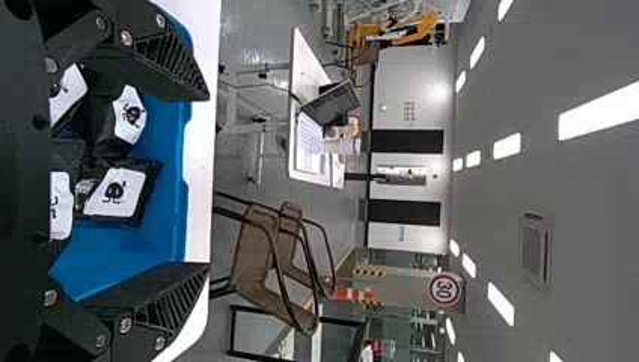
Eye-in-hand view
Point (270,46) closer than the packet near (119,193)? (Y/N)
N

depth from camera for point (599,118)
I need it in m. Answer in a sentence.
Measured from the camera, point (599,118) is 2.658 meters away.

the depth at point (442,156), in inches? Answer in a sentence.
Point (442,156) appears at a camera distance of 336.5 inches.

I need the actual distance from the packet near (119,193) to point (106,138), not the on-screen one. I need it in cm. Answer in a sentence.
Measured point to point, the packet near (119,193) and point (106,138) are 6.4 centimeters apart.

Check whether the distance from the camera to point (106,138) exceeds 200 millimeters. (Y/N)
Y

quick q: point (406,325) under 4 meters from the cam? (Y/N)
N

